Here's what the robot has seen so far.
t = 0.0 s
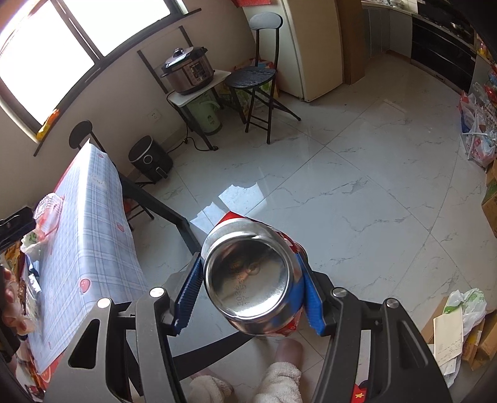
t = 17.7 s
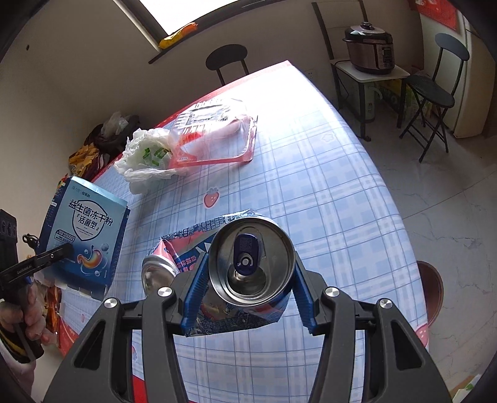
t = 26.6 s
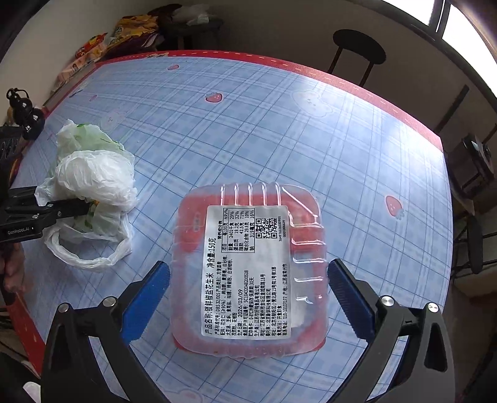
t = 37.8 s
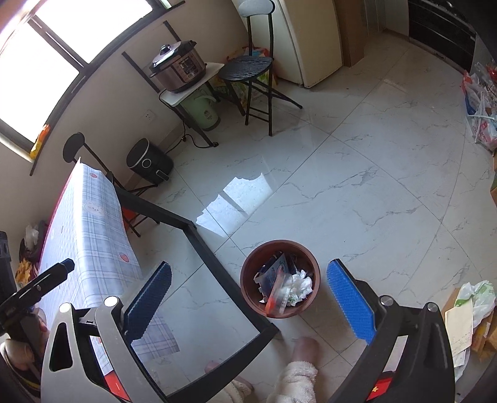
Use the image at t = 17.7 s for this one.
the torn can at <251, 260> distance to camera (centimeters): 9.8
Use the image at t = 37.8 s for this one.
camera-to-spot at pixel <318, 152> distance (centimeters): 96.5
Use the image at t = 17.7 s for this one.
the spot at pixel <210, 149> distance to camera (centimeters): 31.8
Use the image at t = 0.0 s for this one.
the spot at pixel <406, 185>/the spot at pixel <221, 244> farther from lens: spot at pixel <406, 185>
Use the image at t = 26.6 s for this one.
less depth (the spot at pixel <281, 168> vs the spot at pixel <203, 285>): spot at pixel <203, 285>
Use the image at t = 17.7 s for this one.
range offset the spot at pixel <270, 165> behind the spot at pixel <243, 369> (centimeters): 11.1
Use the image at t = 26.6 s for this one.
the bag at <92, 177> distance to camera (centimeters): 11.7
